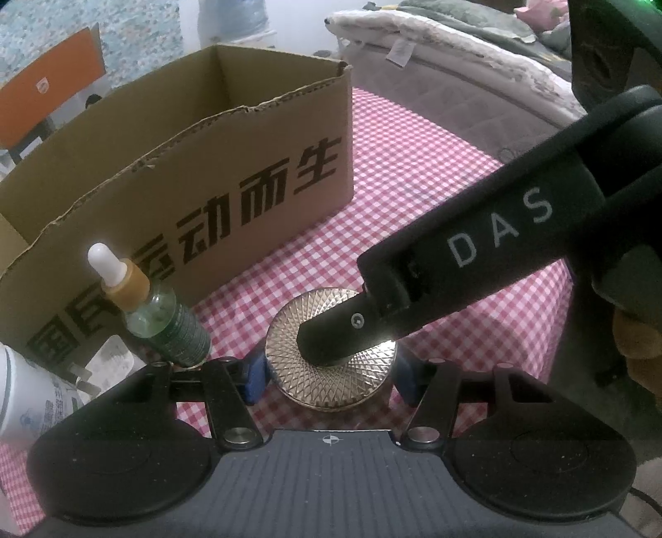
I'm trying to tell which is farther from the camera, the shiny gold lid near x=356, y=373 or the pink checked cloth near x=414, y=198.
The pink checked cloth is farther.
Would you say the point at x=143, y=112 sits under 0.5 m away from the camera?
Yes.
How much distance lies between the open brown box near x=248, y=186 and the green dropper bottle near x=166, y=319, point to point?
Close to 0.082 m.
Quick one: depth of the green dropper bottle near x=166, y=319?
It's 0.131 m away.
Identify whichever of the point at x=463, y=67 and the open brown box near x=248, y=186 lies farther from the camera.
Probably the point at x=463, y=67.
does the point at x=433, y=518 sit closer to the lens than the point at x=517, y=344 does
Yes.
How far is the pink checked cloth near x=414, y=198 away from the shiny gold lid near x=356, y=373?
~0.163 m
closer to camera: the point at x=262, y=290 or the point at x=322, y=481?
The closer one is the point at x=322, y=481.
